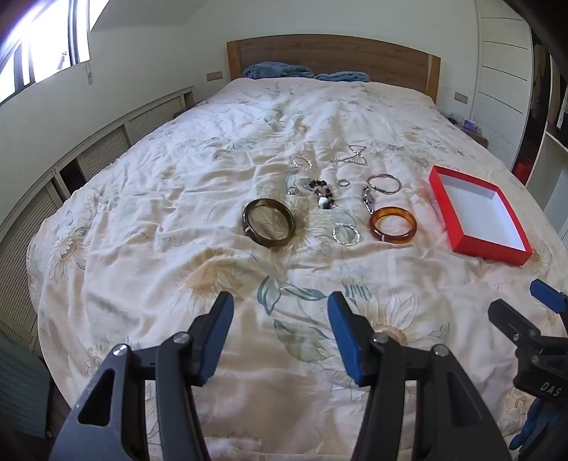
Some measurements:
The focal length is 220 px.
Please tell me the depth of the wooden headboard at pixel [333, 56] as seen from the camera. Use centimetres. 126.6 cm
How much distance separates the camera from the watch at pixel [367, 199] (centimetres)? 35.4 cm
Please estimate how far the wooden headboard at pixel [333, 56] lies from the watch at pixel [367, 199]. Use centimetres. 169.8 cm
What margin of depth does the flowered quilt at pixel [177, 213] have over the spot at pixel [196, 391] (centimetres)? 21.7 cm
Need to know the nearer one: the spot at pixel [150, 114] or the spot at pixel [346, 115]. The spot at pixel [346, 115]
How far away from the viewer does the spot at pixel [392, 311] sit (centimetres)? 19.7 cm
Does the gap between the lens and the spot at pixel [193, 205] exceed 50 cm? No
Let me know the depth of the spot at pixel [346, 206]. Use centimetres. 34.2 cm
